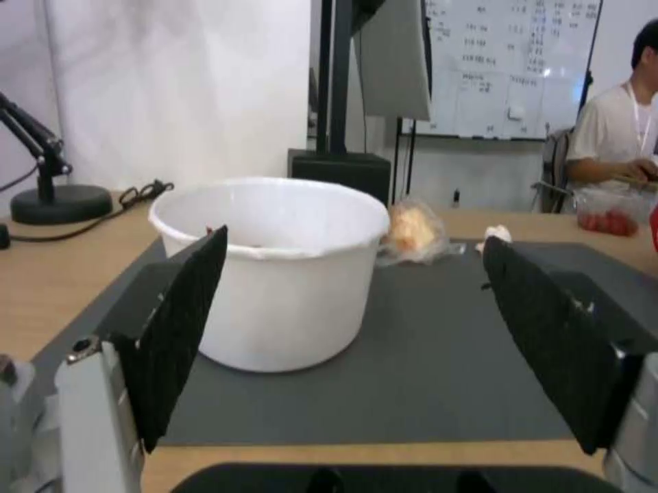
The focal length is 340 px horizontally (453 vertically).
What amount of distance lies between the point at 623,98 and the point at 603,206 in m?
1.47

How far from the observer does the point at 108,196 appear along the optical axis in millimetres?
619

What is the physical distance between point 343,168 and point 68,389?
606 millimetres

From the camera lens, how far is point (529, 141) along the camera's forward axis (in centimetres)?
309.6

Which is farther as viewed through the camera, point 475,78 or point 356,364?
point 475,78

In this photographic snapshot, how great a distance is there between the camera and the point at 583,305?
80 millimetres

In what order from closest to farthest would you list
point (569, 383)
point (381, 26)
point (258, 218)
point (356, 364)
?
point (569, 383) < point (356, 364) < point (258, 218) < point (381, 26)

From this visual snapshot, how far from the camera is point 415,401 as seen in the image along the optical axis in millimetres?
270

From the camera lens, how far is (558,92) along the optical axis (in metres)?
2.97

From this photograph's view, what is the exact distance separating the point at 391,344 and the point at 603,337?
0.868ft

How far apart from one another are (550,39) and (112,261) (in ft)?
11.57

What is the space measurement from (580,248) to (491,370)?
0.47 m

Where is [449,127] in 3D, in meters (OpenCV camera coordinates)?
(1.077, -0.805, 2.956)

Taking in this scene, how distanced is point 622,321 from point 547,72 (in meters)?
3.59

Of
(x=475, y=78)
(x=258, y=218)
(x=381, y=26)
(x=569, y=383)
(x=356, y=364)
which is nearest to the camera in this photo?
(x=569, y=383)

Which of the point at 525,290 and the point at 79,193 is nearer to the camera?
the point at 525,290

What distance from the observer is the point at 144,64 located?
717 mm

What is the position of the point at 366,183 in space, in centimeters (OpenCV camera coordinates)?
(7.6, -9.6, 66.6)

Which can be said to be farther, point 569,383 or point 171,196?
point 171,196

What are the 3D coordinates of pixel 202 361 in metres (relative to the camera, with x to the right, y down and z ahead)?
(-0.109, 0.075, 0.288)

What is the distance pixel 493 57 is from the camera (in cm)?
283.8

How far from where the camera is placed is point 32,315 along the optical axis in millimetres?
331

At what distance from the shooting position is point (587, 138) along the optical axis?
186.1 cm
